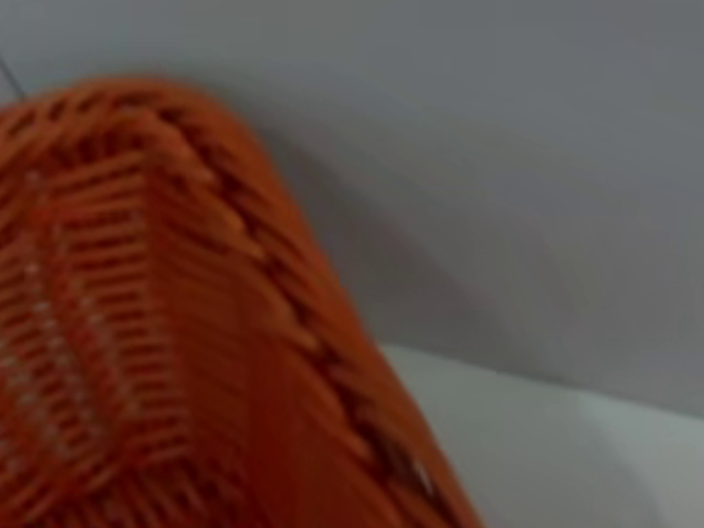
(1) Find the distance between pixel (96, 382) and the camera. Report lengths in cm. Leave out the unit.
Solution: 33.3
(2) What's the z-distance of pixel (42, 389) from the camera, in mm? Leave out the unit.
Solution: 331
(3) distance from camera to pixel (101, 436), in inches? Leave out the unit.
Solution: 13.6
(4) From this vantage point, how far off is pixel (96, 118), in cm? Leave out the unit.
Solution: 27.7
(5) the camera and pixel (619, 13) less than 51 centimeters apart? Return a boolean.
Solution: True
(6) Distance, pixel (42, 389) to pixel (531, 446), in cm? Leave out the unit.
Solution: 11.1
